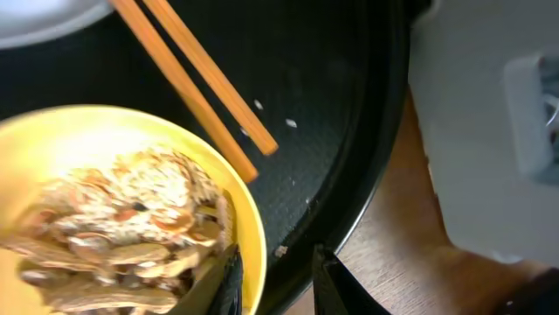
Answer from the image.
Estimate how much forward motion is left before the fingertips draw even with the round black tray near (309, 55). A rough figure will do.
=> 11 cm
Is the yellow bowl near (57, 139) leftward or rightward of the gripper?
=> left
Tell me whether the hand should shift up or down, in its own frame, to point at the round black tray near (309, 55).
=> up
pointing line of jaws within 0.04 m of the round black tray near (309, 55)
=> no
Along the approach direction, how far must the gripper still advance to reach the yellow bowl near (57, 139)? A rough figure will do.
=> 3 cm
